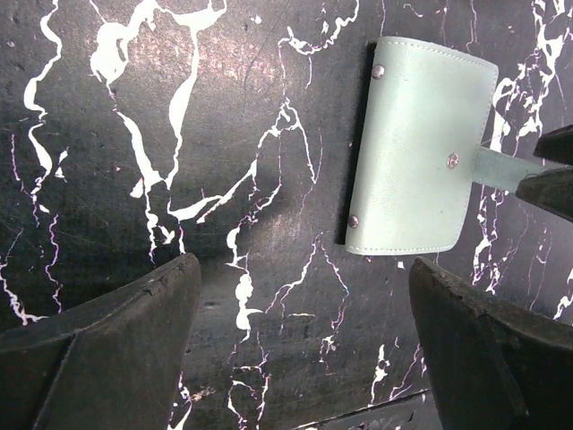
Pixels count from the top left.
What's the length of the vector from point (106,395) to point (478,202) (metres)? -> 0.234
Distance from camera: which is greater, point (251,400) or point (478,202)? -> point (478,202)
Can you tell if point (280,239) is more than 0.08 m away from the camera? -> Yes
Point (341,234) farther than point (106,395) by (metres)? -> 0.120
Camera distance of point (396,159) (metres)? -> 0.185
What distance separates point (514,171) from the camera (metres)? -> 0.194
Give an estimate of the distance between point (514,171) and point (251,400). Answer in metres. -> 0.183
